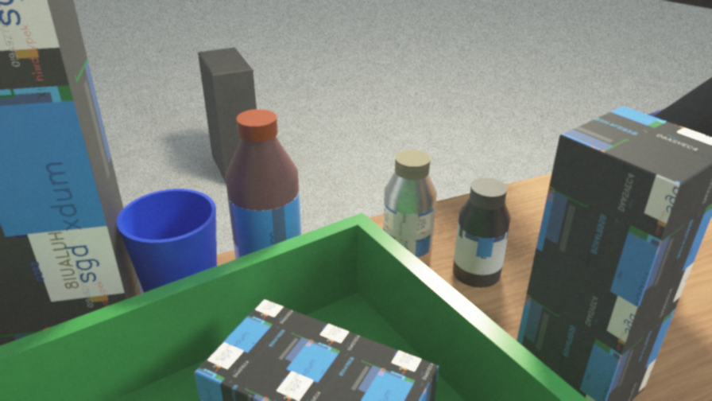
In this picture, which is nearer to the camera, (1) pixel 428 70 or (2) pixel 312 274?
(2) pixel 312 274

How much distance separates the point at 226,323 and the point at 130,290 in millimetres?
77

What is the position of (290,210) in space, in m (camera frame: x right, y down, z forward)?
(-0.052, 0.008, 0.479)

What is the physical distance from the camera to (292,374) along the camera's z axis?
36.4 centimetres

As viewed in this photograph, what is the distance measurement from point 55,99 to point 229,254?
252 mm

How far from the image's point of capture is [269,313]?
1.338ft

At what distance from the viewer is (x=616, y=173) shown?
32.6cm

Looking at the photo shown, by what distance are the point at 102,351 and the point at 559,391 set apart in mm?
291

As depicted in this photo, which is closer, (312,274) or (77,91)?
(77,91)

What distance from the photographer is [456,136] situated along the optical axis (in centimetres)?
217.1

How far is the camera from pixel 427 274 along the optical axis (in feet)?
1.43

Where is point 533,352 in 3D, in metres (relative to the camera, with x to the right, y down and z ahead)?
(0.125, 0.107, 0.426)

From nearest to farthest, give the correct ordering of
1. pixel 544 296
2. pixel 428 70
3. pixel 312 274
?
pixel 544 296, pixel 312 274, pixel 428 70

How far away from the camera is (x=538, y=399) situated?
0.36 m

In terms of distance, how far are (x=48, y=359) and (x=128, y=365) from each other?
0.180 feet

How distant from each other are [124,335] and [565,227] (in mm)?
295

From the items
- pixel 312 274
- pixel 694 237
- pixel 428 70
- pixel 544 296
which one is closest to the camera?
pixel 694 237

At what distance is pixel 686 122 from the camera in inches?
17.18

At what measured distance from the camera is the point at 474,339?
0.40 metres

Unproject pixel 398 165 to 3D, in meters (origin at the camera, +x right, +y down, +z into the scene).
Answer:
(0.036, -0.030, 0.512)

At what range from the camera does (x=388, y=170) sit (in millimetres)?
1962

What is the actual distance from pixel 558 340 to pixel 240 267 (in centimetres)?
22.6
